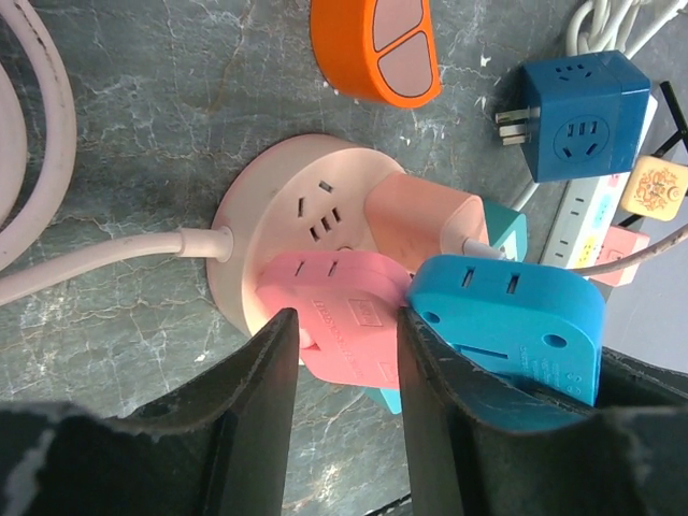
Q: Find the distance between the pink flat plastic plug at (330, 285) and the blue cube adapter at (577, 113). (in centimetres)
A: 20.1 cm.
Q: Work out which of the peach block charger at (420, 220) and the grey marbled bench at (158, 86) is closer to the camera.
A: The grey marbled bench.
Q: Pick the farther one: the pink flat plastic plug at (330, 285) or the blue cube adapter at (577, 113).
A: The blue cube adapter.
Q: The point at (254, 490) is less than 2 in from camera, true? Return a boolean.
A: False
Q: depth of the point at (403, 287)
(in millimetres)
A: 149 mm.
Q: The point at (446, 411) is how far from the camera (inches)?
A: 2.7 in.
